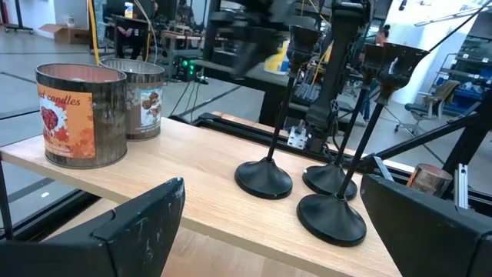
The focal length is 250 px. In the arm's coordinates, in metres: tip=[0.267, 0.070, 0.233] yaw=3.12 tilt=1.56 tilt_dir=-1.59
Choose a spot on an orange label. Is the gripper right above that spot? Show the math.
Orange label: at (65, 105)
Spot straight below the gripper: below the image
Error right in the image ≈ -0.169 m
Error up in the image ≈ 0.115 m
Image right, in the arm's axes = (cos(yaw), sin(yaw)) = (cos(3.12), sin(3.12)) = (-1.000, 0.022)
Image up, in the arm's axes = (-sin(yaw), cos(yaw)) = (-0.022, -1.000)
Move = error right × image right + error up × image up = -0.169 × (-1.000, 0.022) + 0.115 × (-0.022, -1.000) = (0.166, -0.119) m
Goal = tip + move = (0.267, 0.070) + (0.166, -0.119) = (0.433, -0.049) m
Distance to move = √(0.166² + (-0.119)²) = 0.204 m
Lined up (within 0.02 m)? 0.204 ≥ 0.02, so no
